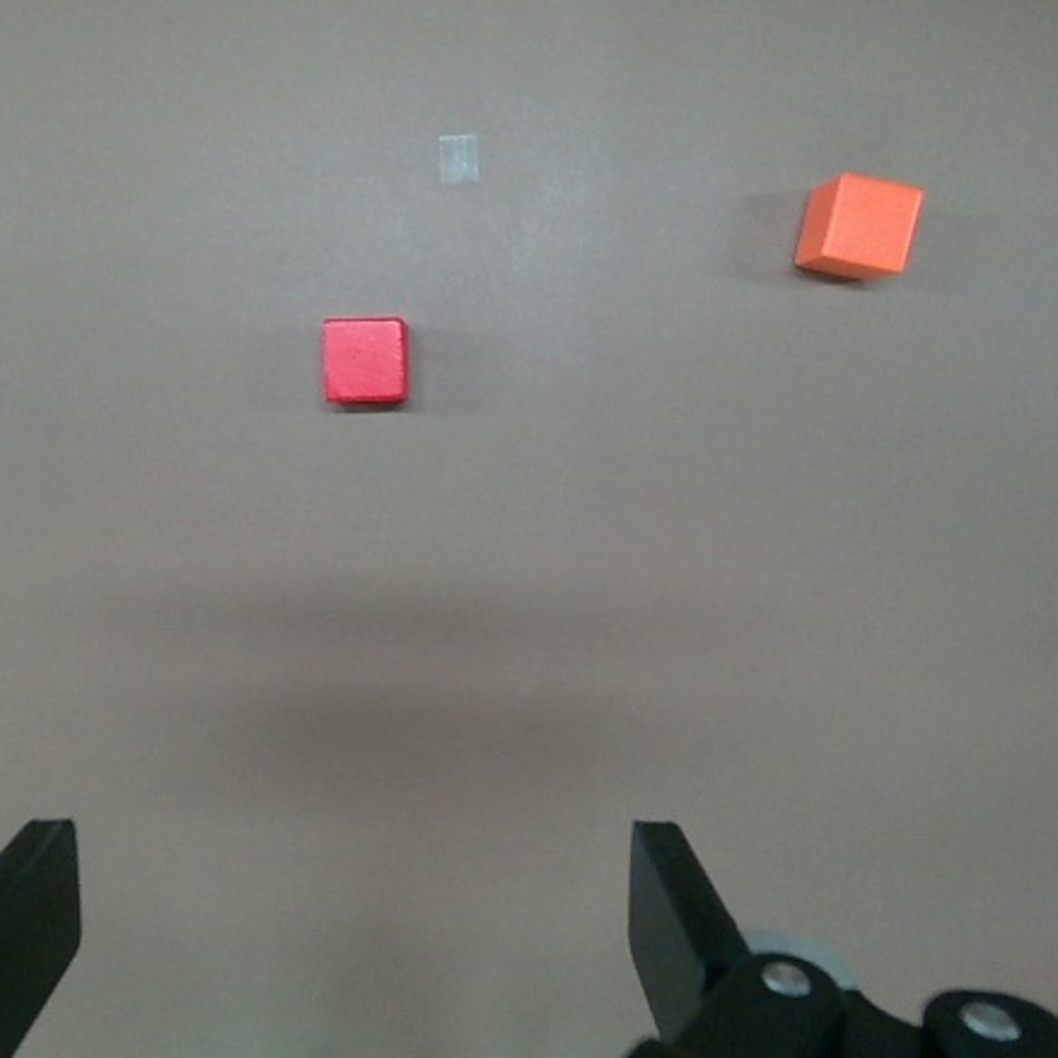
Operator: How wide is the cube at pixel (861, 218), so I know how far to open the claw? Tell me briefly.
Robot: The breadth of the cube at pixel (861, 218) is about 6 cm.
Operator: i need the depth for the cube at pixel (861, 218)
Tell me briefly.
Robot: The estimated depth of the cube at pixel (861, 218) from the camera is 55 cm.
